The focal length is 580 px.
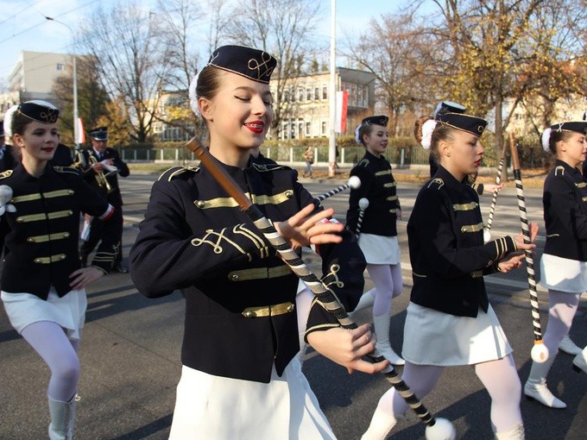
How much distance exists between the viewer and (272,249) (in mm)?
1727

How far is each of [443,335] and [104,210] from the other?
2353 mm

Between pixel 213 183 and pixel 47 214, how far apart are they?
6.51 feet

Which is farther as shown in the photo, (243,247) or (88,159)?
(88,159)

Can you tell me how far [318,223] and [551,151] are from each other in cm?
400

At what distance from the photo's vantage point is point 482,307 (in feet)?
10.9

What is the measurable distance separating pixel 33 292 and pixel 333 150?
1013 inches

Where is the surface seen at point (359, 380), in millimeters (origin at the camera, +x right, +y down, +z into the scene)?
(536, 1300, 4727)

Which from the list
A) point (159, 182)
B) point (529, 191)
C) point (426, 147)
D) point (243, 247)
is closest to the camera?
point (243, 247)

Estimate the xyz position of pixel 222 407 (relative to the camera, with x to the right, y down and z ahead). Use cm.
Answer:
(-25, 67, 205)

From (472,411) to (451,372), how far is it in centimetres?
73

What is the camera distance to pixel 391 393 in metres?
3.27

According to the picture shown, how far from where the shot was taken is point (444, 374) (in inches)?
191

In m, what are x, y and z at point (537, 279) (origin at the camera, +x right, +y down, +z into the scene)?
(3.44, 0.84, 8.27)

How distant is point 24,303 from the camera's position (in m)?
3.44

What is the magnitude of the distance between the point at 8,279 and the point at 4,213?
0.41 m

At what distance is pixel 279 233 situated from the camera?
5.35 ft

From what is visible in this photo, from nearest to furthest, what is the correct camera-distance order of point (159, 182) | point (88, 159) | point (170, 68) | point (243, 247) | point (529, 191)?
point (243, 247)
point (159, 182)
point (88, 159)
point (529, 191)
point (170, 68)

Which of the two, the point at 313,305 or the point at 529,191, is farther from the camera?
the point at 529,191

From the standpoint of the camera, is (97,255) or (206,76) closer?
(206,76)

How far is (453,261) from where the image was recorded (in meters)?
3.15

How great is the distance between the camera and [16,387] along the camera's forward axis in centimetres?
467

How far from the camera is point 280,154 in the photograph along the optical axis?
168 feet
